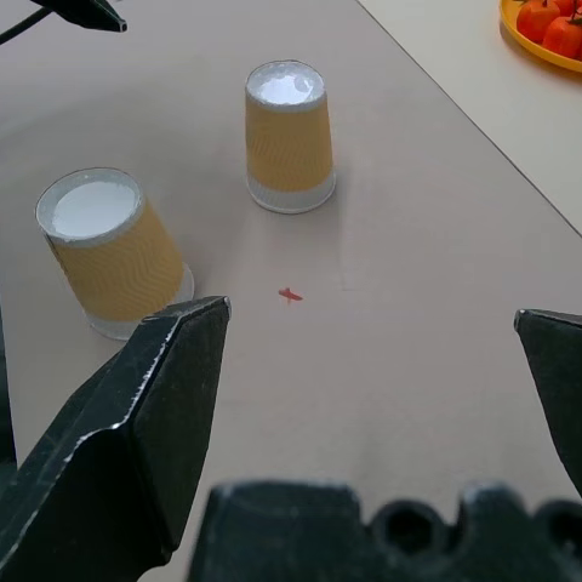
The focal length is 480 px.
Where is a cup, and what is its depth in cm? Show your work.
Location: (117, 254)
Edge pixels: (66, 275), (159, 219)
Size in the image = sqrt((159 - 66)**2 + (275 - 219)**2) = 109 px
Real size ~ 5.6 cm
Distance from the camera = focal length * real size / size in the image = 480 * 5.6 / 109 = 24.7 cm
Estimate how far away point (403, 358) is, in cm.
29.1
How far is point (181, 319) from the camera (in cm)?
7.7
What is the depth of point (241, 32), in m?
0.494
